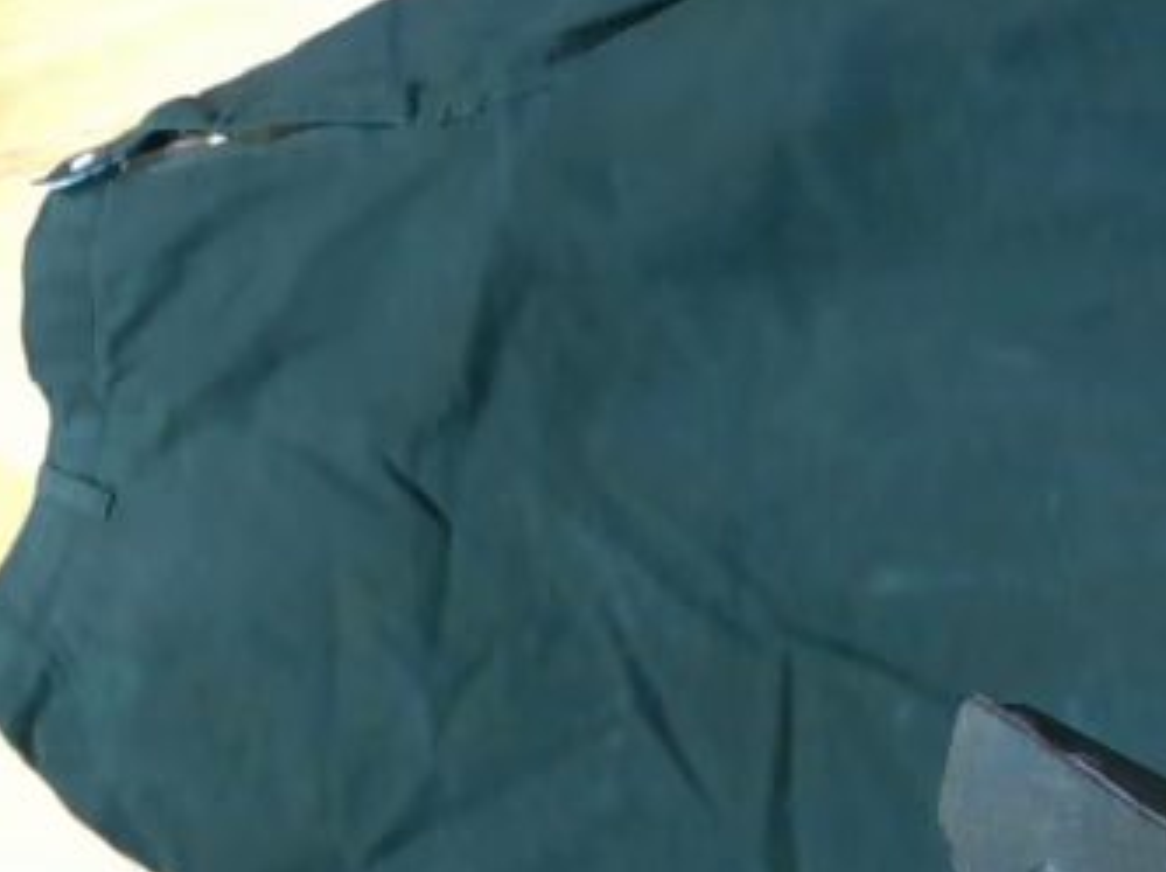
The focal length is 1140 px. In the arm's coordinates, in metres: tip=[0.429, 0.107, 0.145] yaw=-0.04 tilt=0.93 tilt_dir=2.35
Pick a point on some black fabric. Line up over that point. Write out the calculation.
Black fabric: at (838, 320)
Where the gripper would land: (1024, 624)
Gap right in the picture ≈ -0.031 m
Gap up in the picture ≈ 0.059 m
Picture right, in the arm's axes = (cos(yaw), sin(yaw)) = (cos(-0.04), sin(-0.04)) = (0.999, -0.040)
Picture up, in the arm's axes = (-sin(yaw), cos(yaw)) = (0.040, 0.999)
Move = gap right * picture right + gap up * picture up = -0.031 * (0.999, -0.040) + 0.059 * (0.040, 0.999) = (-0.029, 0.060) m
New position = tip + move = (0.429, 0.107) + (-0.029, 0.060) = (0.400, 0.167) m
Distance to move = sqrt((-0.029)^2 + 0.060^2) = 0.067 m
Lined up before the move (within 0.02 m)? 0.067 >= 0.02, so no
